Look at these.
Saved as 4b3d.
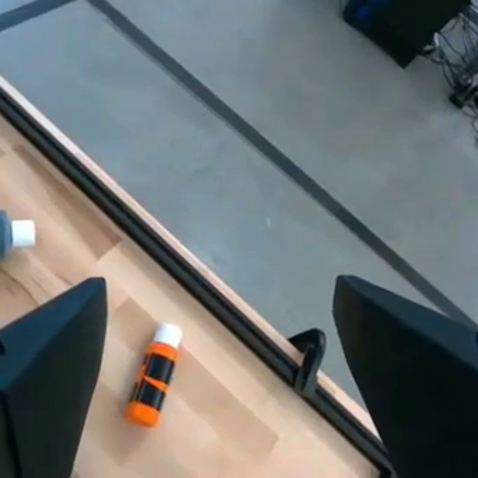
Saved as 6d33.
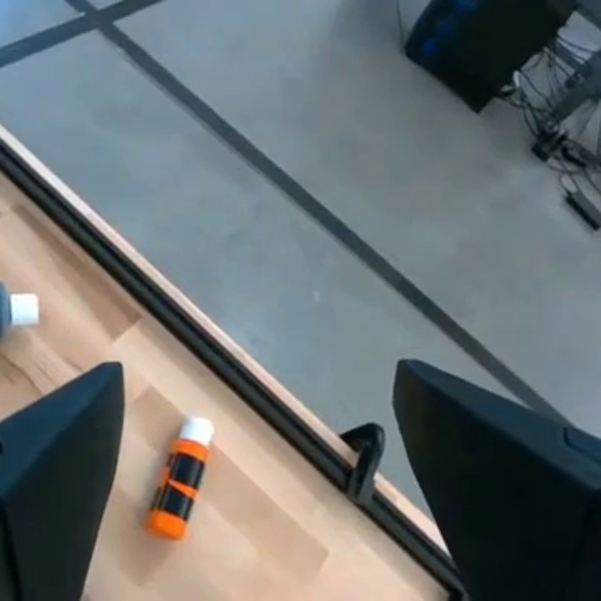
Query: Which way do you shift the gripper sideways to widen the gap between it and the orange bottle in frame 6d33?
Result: right
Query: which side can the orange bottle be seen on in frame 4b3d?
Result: left
